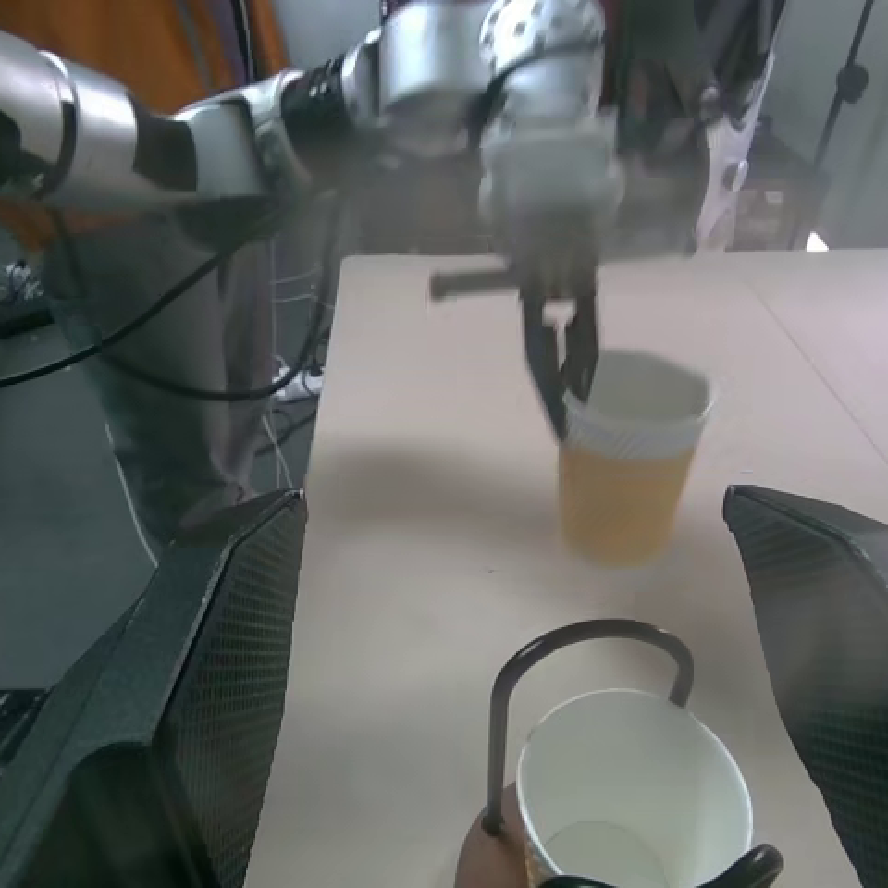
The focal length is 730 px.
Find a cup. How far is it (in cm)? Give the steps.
Position in the image: (628, 452)
Edges: (565, 439), (685, 477)
Apparent span = √((685 − 565)² + (477 − 439)²) = 126 px
Physical span ≈ 5.9 cm
Depth = focal length × physical span ÷ apparent span = 730 × 5.9 ÷ 126 = 34.2 cm
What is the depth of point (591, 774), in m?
0.265
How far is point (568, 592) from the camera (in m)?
0.394
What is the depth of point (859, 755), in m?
0.071
